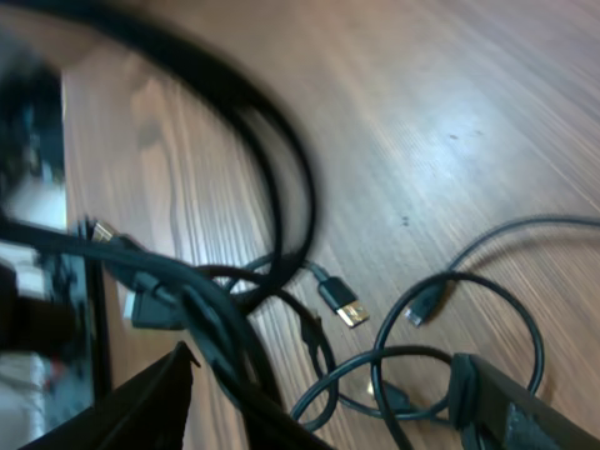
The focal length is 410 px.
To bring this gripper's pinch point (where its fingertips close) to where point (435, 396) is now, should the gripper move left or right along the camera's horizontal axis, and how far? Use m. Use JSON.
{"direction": "right", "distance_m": 0.089}

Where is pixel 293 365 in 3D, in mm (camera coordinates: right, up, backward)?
(-5, -117, -337)

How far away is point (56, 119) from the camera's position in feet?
6.394

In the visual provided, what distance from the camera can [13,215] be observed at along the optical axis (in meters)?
2.234

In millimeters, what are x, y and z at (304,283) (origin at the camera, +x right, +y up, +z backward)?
(5, -52, -361)

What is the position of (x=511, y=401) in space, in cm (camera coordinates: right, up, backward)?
(3.6, -3.0, -6.7)

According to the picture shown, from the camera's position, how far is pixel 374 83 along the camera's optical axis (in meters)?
0.410

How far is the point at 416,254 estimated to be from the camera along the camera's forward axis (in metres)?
0.322

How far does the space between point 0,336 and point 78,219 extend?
229 mm

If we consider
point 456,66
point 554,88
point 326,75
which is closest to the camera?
point 554,88

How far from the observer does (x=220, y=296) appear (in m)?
0.115

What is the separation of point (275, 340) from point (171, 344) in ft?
0.393

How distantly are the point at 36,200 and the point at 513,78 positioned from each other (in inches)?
94.81

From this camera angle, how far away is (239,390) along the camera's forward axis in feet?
0.330

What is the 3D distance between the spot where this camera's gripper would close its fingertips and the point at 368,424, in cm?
23.0

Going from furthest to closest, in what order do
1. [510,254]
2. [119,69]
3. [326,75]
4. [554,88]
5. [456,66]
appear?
1. [119,69]
2. [326,75]
3. [456,66]
4. [554,88]
5. [510,254]

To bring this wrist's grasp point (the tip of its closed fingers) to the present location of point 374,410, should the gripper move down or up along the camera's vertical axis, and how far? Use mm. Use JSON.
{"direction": "down", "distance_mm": 100}

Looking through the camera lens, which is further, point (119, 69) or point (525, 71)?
point (119, 69)

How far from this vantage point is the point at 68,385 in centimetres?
41.0

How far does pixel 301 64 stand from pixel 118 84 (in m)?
0.346

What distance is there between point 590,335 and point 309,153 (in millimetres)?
284

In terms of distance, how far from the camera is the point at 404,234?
13.12 inches

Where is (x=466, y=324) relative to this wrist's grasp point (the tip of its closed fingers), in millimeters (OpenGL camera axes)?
(115, -37, -190)

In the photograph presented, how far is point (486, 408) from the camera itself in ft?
0.252

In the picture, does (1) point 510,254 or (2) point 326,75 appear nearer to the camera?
(1) point 510,254

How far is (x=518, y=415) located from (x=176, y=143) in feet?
1.695

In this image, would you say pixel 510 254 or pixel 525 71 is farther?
pixel 525 71
